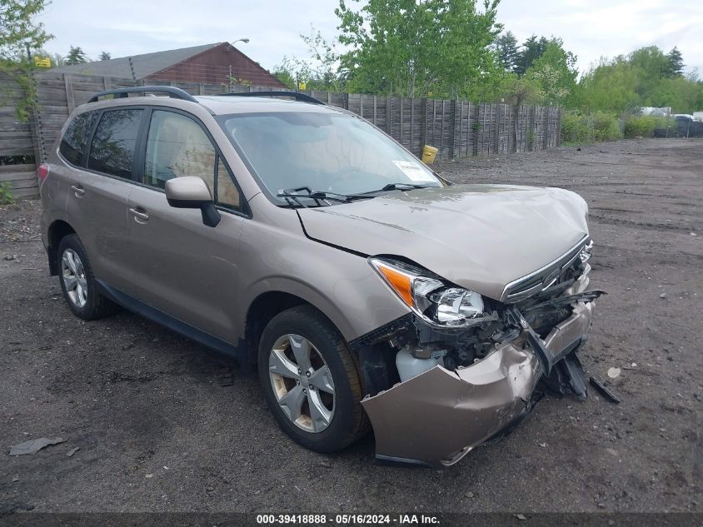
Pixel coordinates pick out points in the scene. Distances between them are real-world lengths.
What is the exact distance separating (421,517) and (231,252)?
5.64 feet

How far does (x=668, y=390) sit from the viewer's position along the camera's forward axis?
12.6ft

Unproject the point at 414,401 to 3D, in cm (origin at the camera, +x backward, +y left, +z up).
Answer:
(-262, -28, -61)

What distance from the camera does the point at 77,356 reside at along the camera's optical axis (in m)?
4.55

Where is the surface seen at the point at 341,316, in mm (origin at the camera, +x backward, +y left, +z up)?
(-2797, 45, -251)

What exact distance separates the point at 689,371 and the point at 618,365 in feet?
1.48

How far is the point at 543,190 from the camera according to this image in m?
4.05

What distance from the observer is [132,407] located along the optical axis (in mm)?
3769

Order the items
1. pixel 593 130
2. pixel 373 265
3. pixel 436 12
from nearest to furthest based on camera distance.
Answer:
pixel 373 265, pixel 436 12, pixel 593 130

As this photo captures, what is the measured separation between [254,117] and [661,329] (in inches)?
145

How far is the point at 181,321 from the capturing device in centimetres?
397

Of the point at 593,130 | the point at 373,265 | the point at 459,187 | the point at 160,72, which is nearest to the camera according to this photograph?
the point at 373,265

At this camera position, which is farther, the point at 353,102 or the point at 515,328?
the point at 353,102

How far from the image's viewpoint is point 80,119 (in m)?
5.17

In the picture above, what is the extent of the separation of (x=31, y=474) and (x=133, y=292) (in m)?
1.58

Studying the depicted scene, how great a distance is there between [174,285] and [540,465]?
2.46 meters

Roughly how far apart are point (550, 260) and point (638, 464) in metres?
1.15

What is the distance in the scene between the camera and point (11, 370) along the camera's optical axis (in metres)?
4.31

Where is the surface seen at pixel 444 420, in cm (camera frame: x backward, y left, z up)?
(-258, -40, -69)

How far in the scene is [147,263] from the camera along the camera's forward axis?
161 inches

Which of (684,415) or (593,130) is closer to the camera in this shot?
(684,415)

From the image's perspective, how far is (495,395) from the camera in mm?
2611

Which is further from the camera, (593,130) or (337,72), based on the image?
(593,130)
